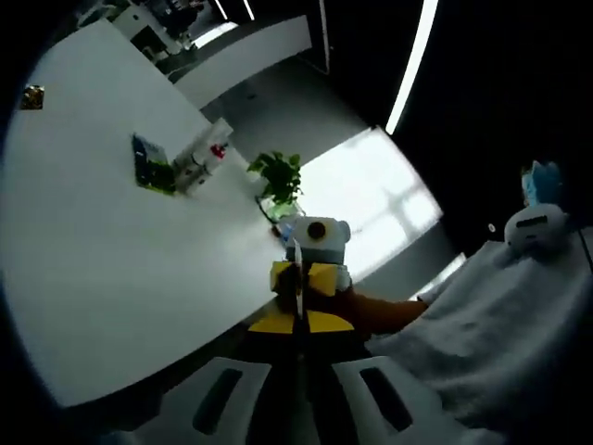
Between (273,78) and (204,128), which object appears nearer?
(204,128)

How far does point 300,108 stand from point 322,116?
0.410 metres

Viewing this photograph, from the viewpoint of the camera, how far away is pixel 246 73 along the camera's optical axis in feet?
7.376

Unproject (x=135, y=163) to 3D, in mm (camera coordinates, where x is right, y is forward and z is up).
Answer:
(-322, 271, 115)

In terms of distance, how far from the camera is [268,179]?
1.239 metres

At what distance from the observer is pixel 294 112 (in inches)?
112.42

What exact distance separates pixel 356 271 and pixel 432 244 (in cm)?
121.3

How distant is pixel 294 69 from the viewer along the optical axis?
2992 millimetres

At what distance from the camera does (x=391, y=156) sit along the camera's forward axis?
8.584ft

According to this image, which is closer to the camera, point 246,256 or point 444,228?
point 246,256

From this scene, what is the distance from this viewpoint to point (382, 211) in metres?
2.538

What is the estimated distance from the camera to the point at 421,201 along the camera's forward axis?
2.470 meters

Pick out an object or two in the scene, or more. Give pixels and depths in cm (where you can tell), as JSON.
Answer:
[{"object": "small green potted plant", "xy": [277, 180], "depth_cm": 125.8}, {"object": "green-and-dark flat packet", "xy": [148, 165], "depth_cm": 30.8}, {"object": "skincare products", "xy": [199, 159], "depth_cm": 38.5}, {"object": "broad white table", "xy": [102, 277]}]

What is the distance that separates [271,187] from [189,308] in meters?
1.045

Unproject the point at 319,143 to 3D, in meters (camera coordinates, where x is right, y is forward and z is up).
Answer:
(0.285, 2.753, 1.176)

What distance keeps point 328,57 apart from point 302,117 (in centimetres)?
123.1

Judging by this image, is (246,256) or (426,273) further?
(426,273)

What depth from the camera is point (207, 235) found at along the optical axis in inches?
16.95
